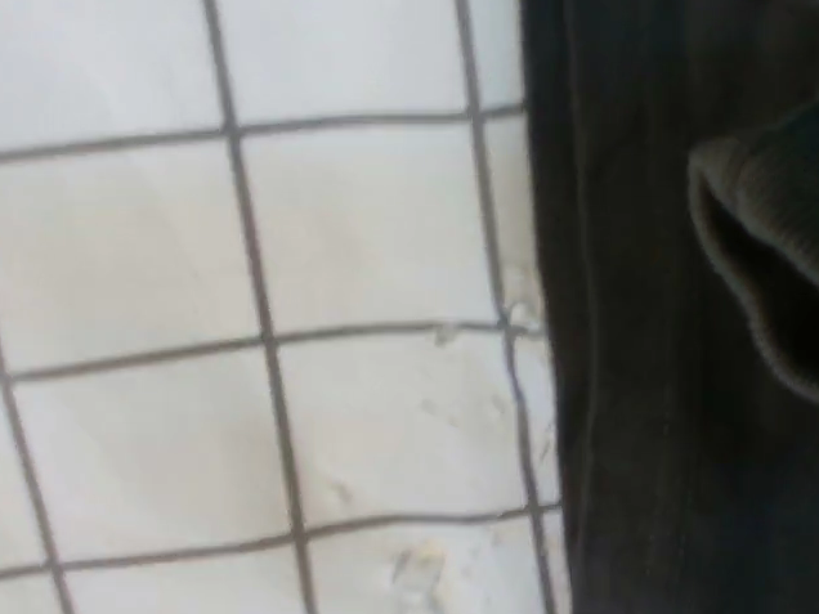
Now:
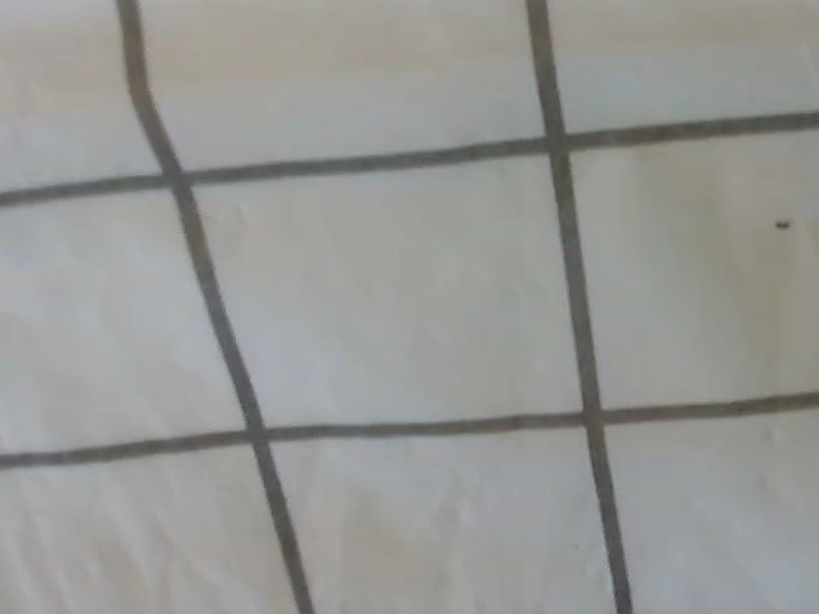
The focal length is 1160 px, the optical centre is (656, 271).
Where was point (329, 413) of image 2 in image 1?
out of view
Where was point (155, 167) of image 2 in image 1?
out of view
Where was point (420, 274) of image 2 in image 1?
out of view
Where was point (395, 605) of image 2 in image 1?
out of view
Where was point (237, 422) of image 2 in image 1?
out of view
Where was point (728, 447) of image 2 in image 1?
out of view
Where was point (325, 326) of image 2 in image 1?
out of view
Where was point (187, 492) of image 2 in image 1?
out of view
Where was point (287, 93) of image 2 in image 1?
out of view
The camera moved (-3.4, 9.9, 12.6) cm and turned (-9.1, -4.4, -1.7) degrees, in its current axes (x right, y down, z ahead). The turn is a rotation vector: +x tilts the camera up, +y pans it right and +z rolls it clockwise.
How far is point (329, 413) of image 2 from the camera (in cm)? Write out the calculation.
Same point in image 1: out of view, so can't triangulate
Estimated depth ≈ 16.5 cm
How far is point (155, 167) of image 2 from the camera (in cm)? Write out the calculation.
Same point in image 1: out of view, so can't triangulate
Estimated depth ≈ 15.0 cm
